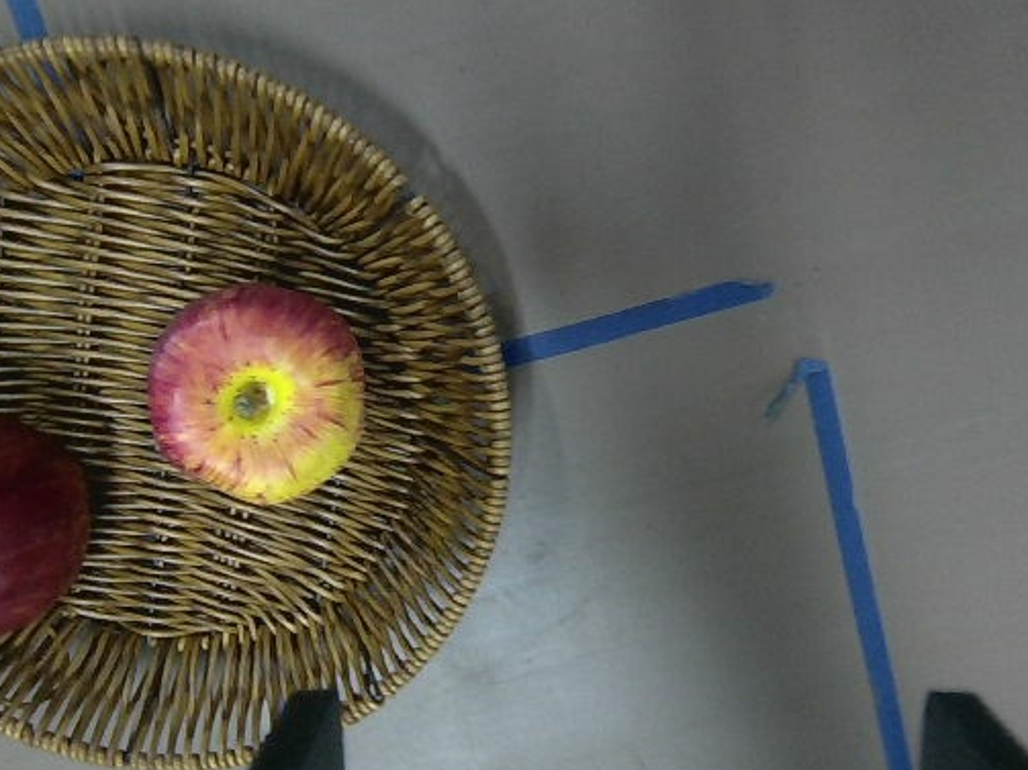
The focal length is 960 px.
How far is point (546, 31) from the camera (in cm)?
32.8
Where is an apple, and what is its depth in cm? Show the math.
Location: (256, 366)
Opposite edges: (255, 284), (255, 501)
Size in the image = 501 − 284 = 217 px
True size ≈ 6.8 cm
Distance = focal length × true size / size in the image = 960 × 6.8 / 217 = 30.1 cm
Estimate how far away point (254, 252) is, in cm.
34.1
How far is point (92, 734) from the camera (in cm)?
36.3
